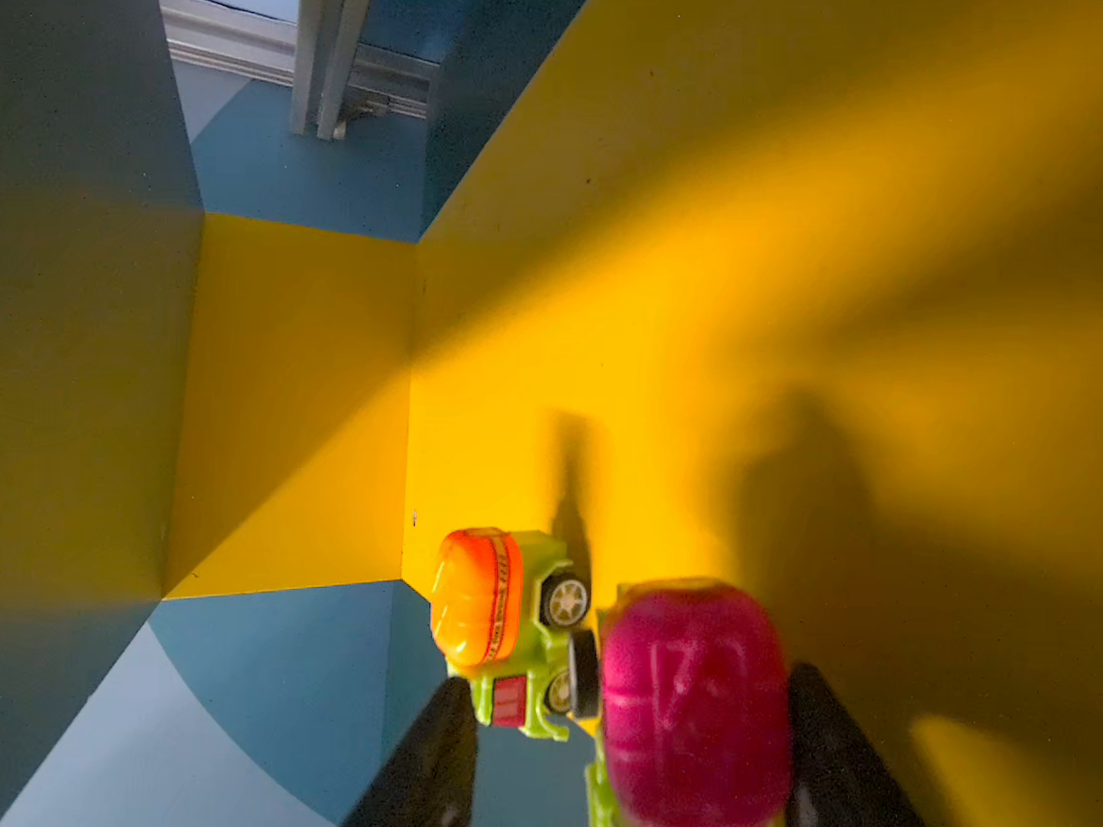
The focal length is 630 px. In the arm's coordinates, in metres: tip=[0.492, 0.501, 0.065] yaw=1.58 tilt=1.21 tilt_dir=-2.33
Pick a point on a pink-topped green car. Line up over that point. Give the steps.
Pink-topped green car: at (697, 707)
Where the gripper would land: (611, 717)
Error right in the picture ~ 0.015 m
Error up in the picture ~ 0.004 m
Picture right, in the arm's axes = (cos(yaw), sin(yaw)) = (cos(1.58), sin(1.58)) = (-0.009, 1.000)
Picture up, in the arm's axes = (-sin(yaw), cos(yaw)) = (-1.000, -0.009)
Move = error right * picture right + error up * picture up = 0.015 * (-0.009, 1.000) + 0.004 * (-1.000, -0.009) = (-0.004, 0.015) m
Target = tip + move = (0.492, 0.501) + (-0.004, 0.015) = (0.488, 0.516) m
Distance to move = sqrt((-0.004)**2 + 0.015**2) = 0.016 m
Lined up to begin with (within 0.02 m)? 0.016 < 0.02, so yes
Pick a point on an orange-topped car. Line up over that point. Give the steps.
Orange-topped car: at (486, 608)
Where the gripper would land: (611, 717)
Error right in the picture ~ -0.066 m
Error up in the picture ~ 0.008 m
Picture right, in the arm's axes = (cos(yaw), sin(yaw)) = (cos(1.58), sin(1.58)) = (-0.009, 1.000)
Picture up, in the arm's axes = (-sin(yaw), cos(yaw)) = (-1.000, -0.009)
Move = error right * picture right + error up * picture up = -0.066 * (-0.009, 1.000) + 0.008 * (-1.000, -0.009) = (-0.007, -0.066) m
Target = tip + move = (0.492, 0.501) + (-0.007, -0.066) = (0.485, 0.435) m
Distance to move = sqrt((-0.007)**2 + (-0.066)**2) = 0.066 m
Lined up to begin with (within 0.02 m)? 0.066 >= 0.02, so no
